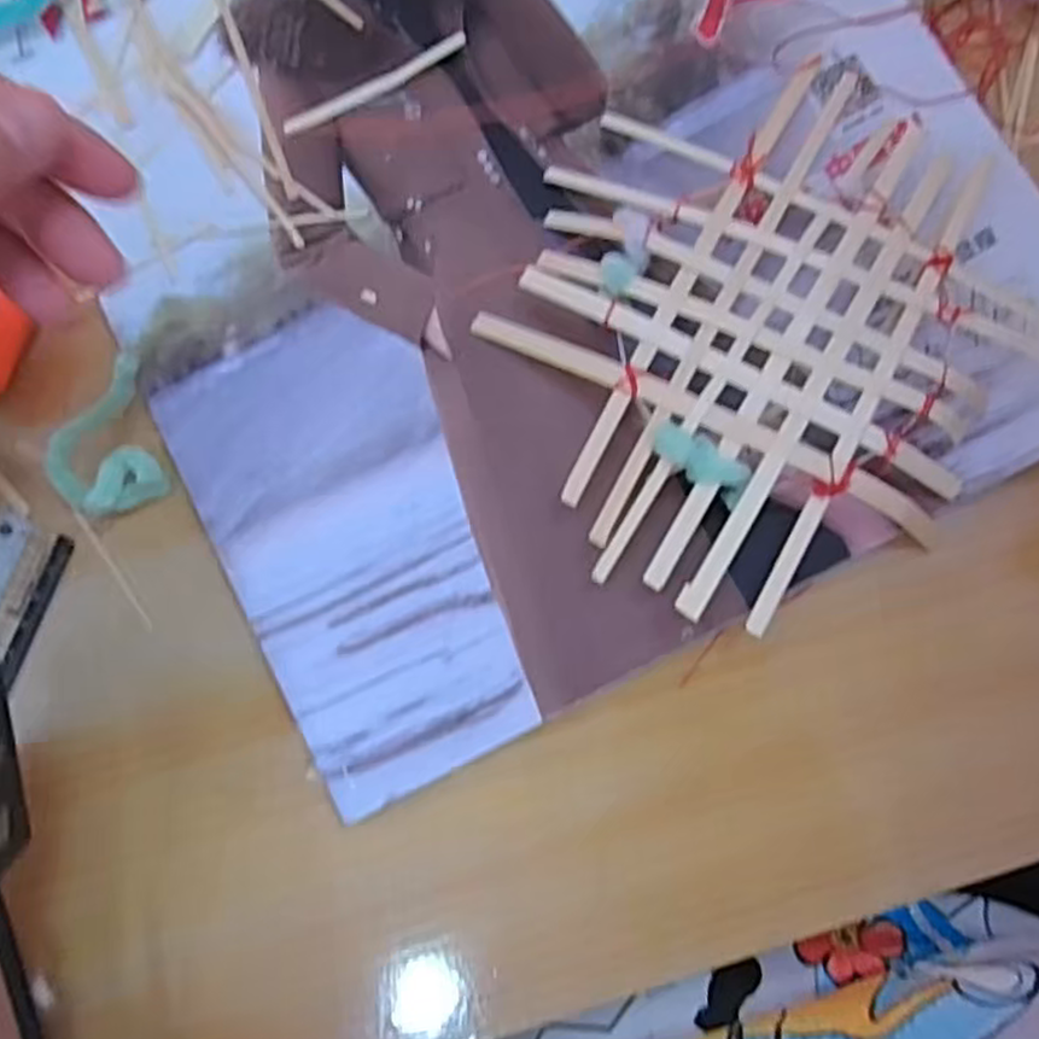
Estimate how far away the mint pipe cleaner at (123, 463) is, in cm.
28.2
